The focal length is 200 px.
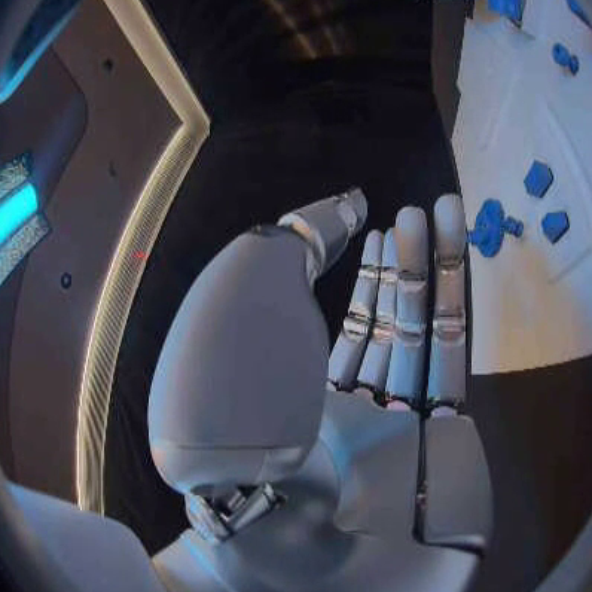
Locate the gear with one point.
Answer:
(490, 229)

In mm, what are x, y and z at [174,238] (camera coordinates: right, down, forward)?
(-885, -312, 1277)

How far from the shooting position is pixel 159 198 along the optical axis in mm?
1363

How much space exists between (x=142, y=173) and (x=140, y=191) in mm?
116

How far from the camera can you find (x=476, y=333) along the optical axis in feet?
0.64

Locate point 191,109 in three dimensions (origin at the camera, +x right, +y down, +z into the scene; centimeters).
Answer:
(-99.6, -132.7, 135.9)

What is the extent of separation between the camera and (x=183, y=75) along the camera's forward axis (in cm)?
117.5

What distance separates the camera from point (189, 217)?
49.30 inches

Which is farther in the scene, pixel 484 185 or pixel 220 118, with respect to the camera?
pixel 220 118

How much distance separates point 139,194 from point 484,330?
1.95 m

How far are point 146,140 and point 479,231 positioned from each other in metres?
1.96

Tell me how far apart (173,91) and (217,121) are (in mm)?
496

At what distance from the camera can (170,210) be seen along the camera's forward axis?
1441 mm

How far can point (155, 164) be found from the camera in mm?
1281

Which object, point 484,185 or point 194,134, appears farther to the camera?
point 194,134

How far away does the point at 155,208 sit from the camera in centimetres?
135.4

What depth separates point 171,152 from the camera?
4.407ft
